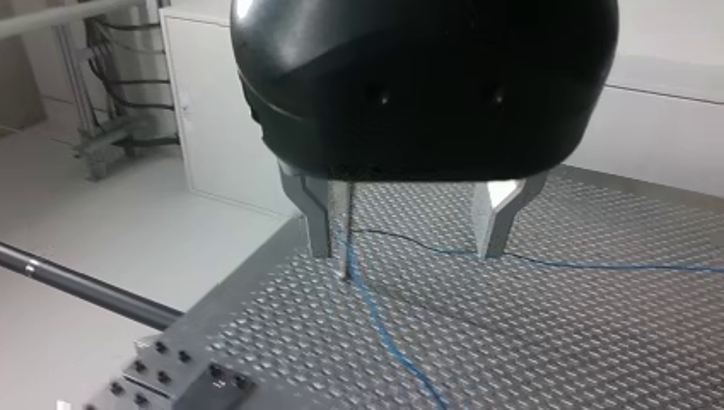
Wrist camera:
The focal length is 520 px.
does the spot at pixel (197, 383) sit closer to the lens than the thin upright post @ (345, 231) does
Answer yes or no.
yes

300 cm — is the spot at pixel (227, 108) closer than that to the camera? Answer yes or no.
yes

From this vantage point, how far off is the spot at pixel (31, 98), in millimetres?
roughly 2535 mm

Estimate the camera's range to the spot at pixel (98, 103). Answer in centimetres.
roughly 217.2 cm

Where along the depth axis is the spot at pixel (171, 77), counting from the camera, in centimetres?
roughly 186.2 cm

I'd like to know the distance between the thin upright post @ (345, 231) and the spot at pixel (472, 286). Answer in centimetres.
roughly 17.8 cm

